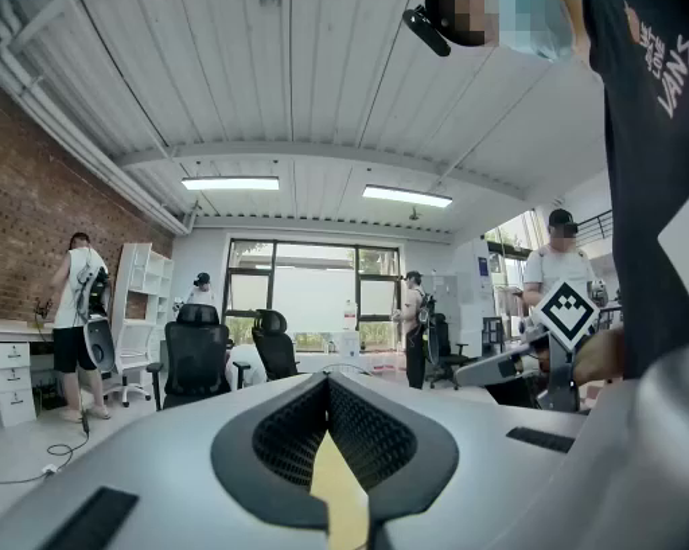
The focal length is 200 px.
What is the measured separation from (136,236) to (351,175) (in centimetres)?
353.1

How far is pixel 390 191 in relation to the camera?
7.848 ft

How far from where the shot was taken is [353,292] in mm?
4202

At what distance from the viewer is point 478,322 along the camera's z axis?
385.9 centimetres

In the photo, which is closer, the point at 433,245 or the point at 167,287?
the point at 167,287

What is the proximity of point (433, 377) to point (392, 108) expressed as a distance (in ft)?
12.278

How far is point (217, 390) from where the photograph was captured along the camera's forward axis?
1303 millimetres

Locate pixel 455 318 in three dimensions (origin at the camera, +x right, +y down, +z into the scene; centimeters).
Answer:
(221.7, 84.7, 379.6)

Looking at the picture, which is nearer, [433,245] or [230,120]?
[230,120]

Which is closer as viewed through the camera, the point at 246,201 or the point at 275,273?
the point at 246,201

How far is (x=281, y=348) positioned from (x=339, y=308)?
2.827 m

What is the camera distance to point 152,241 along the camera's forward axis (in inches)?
106.05

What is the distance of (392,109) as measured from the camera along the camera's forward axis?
1680 mm

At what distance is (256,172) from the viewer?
2529mm

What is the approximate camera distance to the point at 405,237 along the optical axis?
4.351 m

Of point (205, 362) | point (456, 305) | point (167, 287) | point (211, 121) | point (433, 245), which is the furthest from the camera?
point (433, 245)

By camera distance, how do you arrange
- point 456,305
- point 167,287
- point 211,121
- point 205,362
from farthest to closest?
point 456,305, point 167,287, point 211,121, point 205,362

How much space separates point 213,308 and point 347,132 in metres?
2.245

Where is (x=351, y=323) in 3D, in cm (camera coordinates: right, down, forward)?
(13.4, 84.0, 347.3)

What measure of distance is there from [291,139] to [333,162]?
54.8 centimetres

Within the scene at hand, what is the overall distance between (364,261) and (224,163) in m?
3.182

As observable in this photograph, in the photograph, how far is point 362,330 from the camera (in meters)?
4.072

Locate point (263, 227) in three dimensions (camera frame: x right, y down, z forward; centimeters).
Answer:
(-158.6, -93.6, 374.0)
